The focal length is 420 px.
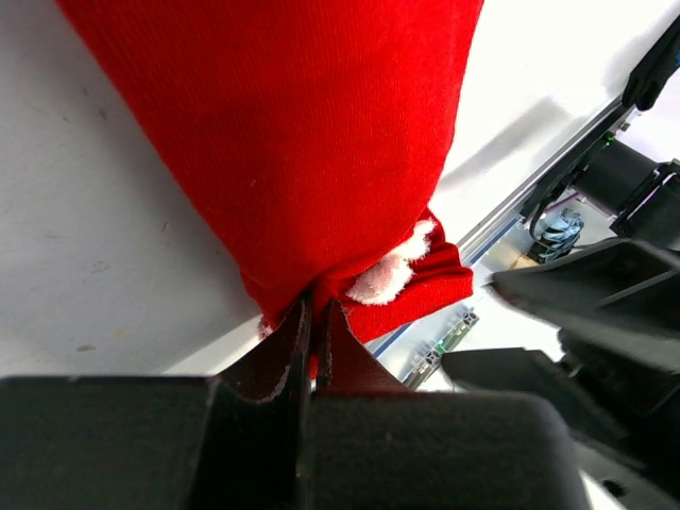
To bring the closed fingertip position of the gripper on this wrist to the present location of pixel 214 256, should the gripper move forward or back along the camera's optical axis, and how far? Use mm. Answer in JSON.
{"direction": "back", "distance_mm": 42}

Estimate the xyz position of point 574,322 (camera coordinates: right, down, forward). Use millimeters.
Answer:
(82, 22, 143)

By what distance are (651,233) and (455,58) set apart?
0.388 m

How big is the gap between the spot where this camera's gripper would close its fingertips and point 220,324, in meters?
0.036

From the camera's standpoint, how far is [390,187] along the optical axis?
12.2 centimetres

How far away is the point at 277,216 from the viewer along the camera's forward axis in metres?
0.102

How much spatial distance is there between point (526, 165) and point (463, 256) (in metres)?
0.090

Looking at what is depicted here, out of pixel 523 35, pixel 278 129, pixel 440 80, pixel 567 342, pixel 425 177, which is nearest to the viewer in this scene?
pixel 278 129

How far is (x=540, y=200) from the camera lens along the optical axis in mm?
400

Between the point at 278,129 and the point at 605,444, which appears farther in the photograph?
the point at 605,444

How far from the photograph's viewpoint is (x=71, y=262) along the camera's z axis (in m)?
0.077

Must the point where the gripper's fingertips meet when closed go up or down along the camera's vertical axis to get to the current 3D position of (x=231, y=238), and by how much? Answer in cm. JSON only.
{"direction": "up", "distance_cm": 2.2}

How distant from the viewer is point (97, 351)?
0.099 meters

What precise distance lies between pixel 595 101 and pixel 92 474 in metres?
0.410

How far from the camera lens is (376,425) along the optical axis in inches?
1.23

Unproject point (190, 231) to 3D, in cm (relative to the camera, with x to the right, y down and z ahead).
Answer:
(-3.3, -0.6, 9.4)

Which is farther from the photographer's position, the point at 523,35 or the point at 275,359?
the point at 523,35

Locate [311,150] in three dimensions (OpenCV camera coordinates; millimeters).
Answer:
(-6, -24, 93)

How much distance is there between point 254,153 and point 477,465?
71 mm

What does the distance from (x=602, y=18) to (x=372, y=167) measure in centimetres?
18.1

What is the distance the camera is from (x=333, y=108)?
0.088 meters

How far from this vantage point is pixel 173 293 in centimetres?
10.6

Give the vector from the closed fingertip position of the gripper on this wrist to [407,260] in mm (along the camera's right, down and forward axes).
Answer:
(32, -16, 10)

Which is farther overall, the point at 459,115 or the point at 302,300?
the point at 459,115

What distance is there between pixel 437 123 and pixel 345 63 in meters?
0.046

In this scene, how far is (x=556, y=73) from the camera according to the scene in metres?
0.210

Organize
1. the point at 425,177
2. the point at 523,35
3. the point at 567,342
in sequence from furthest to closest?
1. the point at 567,342
2. the point at 523,35
3. the point at 425,177
